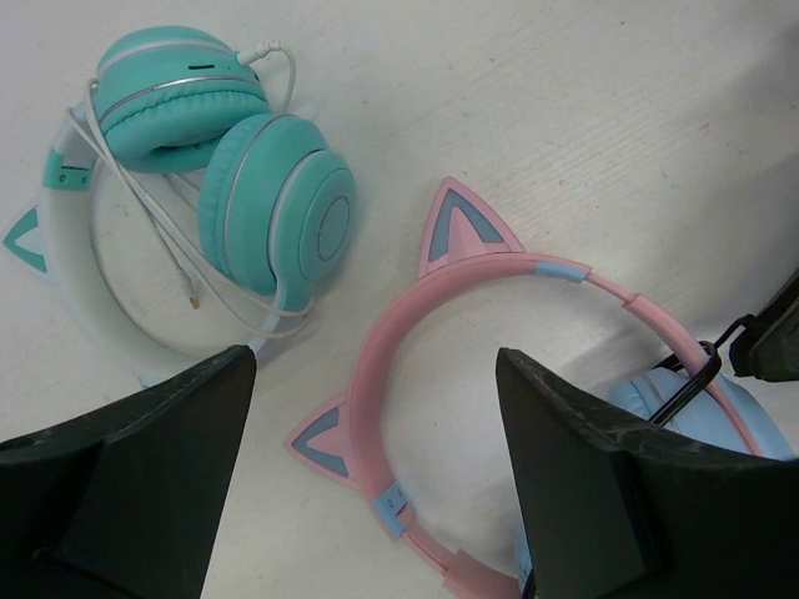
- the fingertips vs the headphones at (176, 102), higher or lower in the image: lower
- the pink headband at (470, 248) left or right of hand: right
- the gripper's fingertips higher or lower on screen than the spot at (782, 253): lower
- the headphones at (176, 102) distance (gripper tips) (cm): 15.3
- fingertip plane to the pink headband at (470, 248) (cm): 9.0
